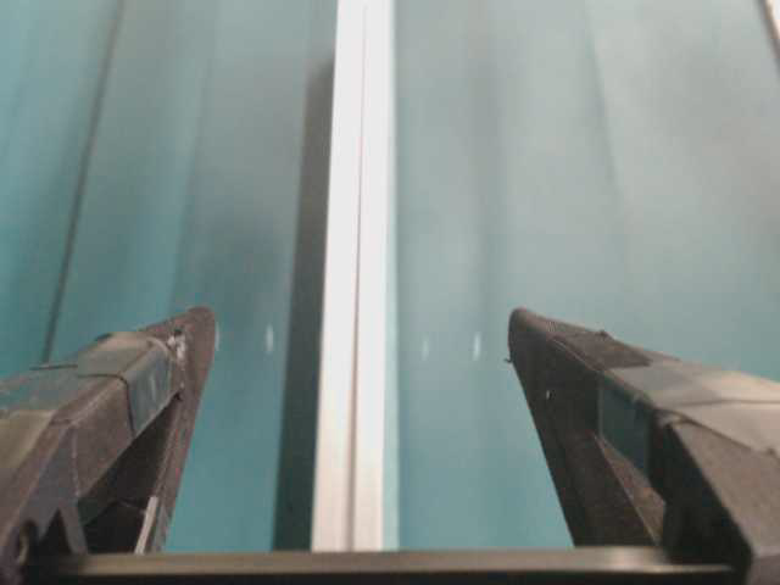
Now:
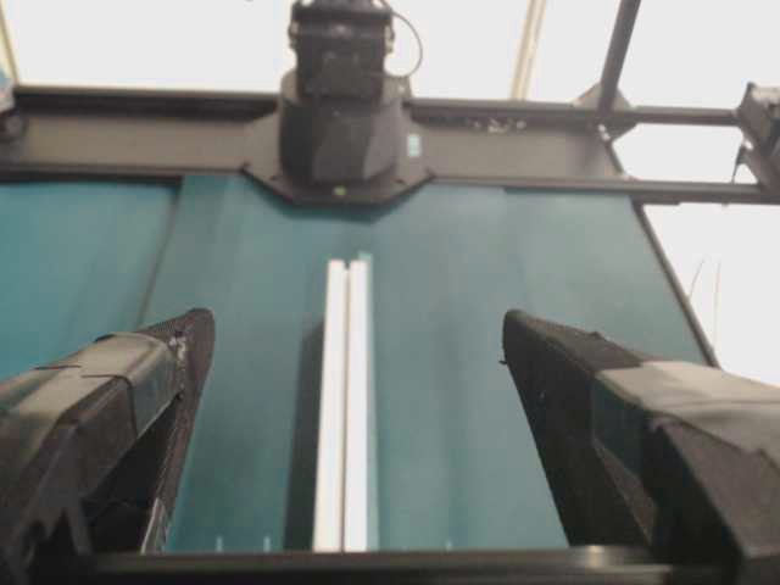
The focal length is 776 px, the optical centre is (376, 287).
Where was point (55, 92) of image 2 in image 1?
out of view
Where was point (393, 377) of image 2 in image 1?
[417, 134]
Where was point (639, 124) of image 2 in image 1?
out of view
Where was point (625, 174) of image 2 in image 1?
out of view
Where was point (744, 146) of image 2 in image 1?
out of view
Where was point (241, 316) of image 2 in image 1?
[235, 55]
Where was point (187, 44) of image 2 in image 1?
out of view
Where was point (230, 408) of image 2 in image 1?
[226, 172]
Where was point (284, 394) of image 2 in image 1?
[288, 155]
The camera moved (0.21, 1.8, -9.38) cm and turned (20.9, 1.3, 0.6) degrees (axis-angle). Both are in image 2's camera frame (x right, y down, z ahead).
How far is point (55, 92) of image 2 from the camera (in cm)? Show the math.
Match in image 1: out of view, so can't triangulate
Depth ≈ 89.8 cm
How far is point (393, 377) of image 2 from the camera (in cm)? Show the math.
Match in image 1: (417, 134)
Lens distortion: small
With the camera's turn undone = (417, 134) rotated by (-20.9, -1.3, -0.6) degrees = (399, 420)
Parallax in y = 420 - 377 = 43 px
Pixels from centre = 420 - 287 = 133 px
Depth = (focal length * move down - pixels from centre * move ahead) / parallax = (776 * 1.8 - 133 * (-9.38)) / 43 = (1396.8 - (-1247.54)) / 43 = 2644.34 / 43 = 61.5 cm
